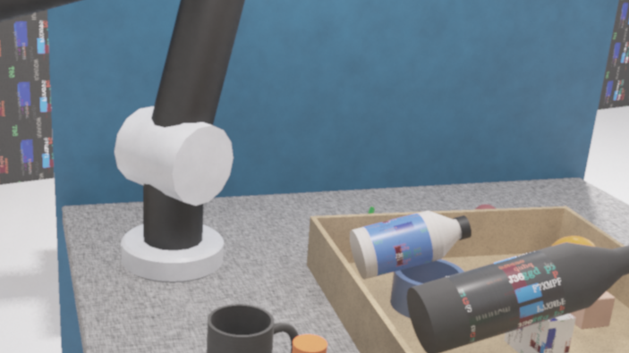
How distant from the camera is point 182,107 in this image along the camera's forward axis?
42.00 inches

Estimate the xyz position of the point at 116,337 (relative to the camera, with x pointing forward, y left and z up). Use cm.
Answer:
(96.2, 23.0, -18.7)

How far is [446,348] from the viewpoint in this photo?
2.909 ft

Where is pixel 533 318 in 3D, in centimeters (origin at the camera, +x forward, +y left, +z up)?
(90.0, -23.4, -15.2)

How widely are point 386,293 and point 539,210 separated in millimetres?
295

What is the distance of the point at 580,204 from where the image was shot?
1.505 meters

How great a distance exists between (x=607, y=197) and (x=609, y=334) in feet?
1.801

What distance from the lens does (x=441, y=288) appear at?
0.890 meters

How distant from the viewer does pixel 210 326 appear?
795mm

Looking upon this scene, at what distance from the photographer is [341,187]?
4.865 ft

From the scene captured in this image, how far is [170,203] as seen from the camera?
1.093 m

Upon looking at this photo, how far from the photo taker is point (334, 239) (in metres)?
1.175

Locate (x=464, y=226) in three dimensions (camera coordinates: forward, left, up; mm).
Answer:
(1065, -190, -63)

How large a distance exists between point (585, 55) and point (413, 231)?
704 mm

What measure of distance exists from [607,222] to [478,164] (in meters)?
0.252

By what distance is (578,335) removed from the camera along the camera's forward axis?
3.418 ft
